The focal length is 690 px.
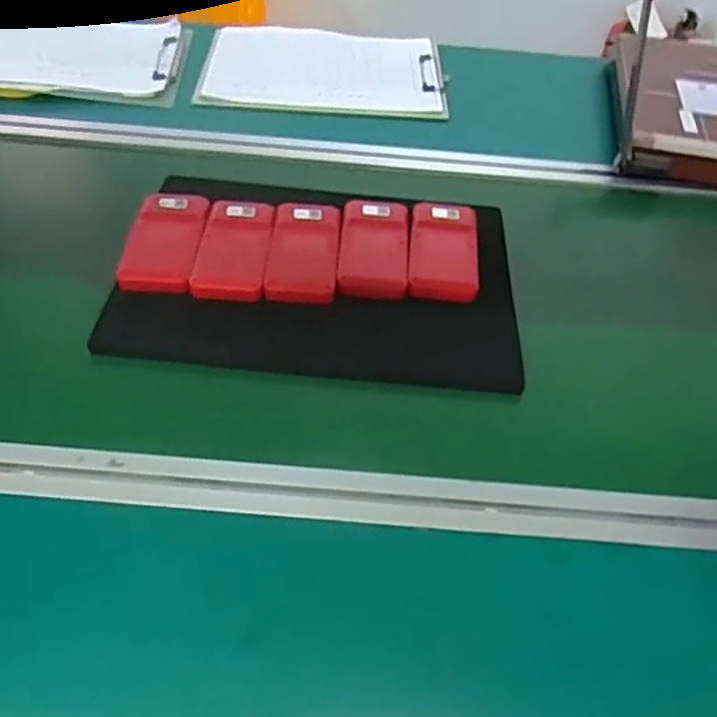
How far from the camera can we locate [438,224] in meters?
0.639

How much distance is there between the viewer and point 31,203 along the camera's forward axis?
0.763 m

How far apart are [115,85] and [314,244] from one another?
37.5cm

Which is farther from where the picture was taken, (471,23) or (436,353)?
(471,23)

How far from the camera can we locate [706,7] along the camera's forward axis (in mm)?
1710

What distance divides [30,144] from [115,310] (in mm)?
306

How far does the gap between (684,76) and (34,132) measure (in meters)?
0.766

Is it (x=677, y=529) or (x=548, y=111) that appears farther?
(x=548, y=111)

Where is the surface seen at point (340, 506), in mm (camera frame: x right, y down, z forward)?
(-13, 107, 494)

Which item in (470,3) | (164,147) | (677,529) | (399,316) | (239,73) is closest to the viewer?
(677,529)

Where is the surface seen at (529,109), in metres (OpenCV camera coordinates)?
(0.219, -0.319, 0.876)

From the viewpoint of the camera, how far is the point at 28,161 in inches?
29.29

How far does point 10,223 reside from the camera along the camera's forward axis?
2.530 ft

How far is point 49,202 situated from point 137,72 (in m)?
0.192

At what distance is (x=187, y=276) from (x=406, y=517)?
270 mm

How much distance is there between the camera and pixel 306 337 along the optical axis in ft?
2.118

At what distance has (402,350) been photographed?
0.670m

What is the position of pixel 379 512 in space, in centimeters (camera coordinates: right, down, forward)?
(1.6, 11.2, 49.5)

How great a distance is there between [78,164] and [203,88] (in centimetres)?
17.4

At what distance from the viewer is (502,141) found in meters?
0.822

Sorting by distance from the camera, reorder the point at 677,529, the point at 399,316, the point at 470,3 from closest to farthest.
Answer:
the point at 677,529 → the point at 399,316 → the point at 470,3

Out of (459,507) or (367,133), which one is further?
(367,133)

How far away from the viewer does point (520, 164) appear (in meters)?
0.771
